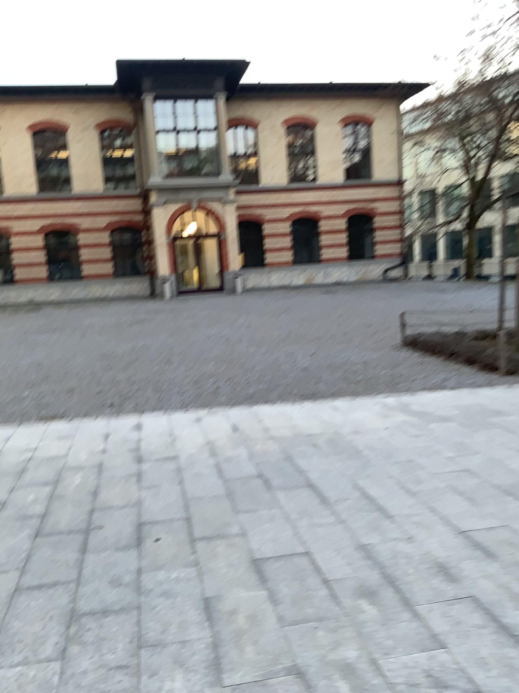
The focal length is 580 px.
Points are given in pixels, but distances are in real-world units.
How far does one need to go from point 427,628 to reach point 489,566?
64cm

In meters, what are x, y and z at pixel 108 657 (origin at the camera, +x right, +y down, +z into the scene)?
(-0.59, 1.25, 2.26)

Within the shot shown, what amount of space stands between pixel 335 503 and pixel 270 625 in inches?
50.6

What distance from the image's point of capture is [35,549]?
10.5 ft

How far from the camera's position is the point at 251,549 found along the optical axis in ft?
10.1

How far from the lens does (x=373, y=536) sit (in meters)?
3.19

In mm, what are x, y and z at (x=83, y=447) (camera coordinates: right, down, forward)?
(-1501, 925, 4953)

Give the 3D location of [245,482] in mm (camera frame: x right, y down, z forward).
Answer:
(-87, 1004, 4051)

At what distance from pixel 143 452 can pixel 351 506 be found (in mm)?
1921

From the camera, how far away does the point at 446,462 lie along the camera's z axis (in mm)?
4312

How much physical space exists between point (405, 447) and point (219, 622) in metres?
2.66

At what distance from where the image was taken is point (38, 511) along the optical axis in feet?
12.1

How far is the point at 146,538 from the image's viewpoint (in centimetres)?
324

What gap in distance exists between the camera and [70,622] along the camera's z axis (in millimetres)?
2496

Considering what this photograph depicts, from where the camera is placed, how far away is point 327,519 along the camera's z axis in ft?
11.2

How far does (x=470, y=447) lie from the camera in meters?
4.66
